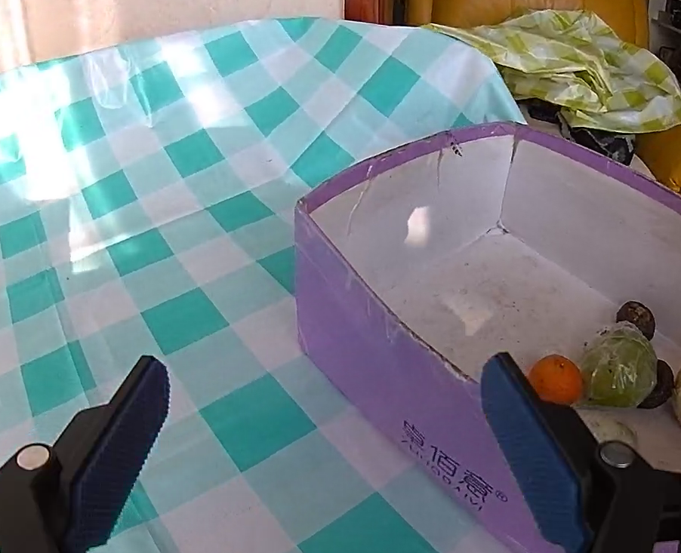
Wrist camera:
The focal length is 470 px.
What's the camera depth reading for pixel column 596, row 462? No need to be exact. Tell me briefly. Estimated at 3 inches.
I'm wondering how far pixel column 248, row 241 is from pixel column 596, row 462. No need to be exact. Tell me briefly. Straight line: 16 inches.
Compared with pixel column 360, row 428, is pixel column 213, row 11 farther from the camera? yes
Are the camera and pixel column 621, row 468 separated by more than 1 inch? yes
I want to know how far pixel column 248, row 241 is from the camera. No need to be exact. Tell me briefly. Somewhere near 17 inches.
